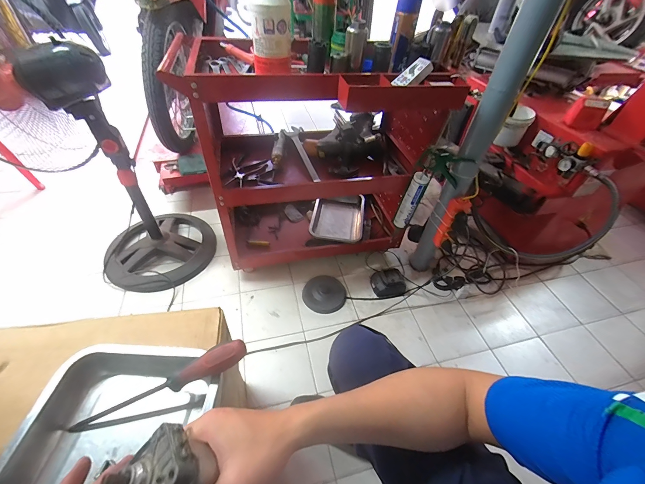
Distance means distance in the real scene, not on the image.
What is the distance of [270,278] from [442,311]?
2.118 feet

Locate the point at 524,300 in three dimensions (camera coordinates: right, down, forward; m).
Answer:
(0.744, 0.214, 1.053)

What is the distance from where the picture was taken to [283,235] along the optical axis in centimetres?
114.7

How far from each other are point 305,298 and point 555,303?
92.1cm

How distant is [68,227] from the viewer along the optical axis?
1.220 metres

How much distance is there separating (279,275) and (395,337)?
48.1 cm

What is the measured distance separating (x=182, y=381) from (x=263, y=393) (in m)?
0.516

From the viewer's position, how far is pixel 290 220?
123.4 centimetres

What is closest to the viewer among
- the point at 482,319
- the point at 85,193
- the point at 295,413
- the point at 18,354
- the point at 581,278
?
the point at 295,413

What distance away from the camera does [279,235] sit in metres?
1.152

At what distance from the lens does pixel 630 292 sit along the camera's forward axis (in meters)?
1.079

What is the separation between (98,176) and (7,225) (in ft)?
1.280

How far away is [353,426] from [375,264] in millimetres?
884

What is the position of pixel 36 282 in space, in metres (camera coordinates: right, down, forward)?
(-1.024, 0.144, 1.025)

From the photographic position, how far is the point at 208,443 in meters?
0.262

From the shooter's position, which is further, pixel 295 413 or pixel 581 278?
pixel 581 278

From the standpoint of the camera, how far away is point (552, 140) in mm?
983

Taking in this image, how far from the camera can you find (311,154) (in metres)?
1.016

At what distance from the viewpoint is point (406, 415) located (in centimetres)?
31.9

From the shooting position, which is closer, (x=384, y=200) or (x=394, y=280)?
(x=394, y=280)

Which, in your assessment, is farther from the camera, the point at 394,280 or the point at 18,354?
the point at 394,280

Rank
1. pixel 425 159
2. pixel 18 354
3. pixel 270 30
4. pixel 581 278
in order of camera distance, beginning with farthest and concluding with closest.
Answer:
pixel 581 278 → pixel 425 159 → pixel 270 30 → pixel 18 354

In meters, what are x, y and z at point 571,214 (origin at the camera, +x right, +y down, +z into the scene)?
(0.935, -0.102, 1.075)
